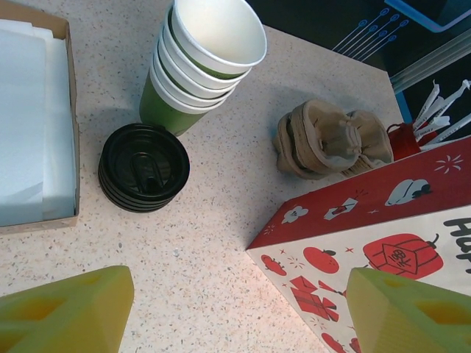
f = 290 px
Does the napkin box at (36, 125) lie closer than 12 centimetres to the tips of the claw? Reply YES or NO.
NO
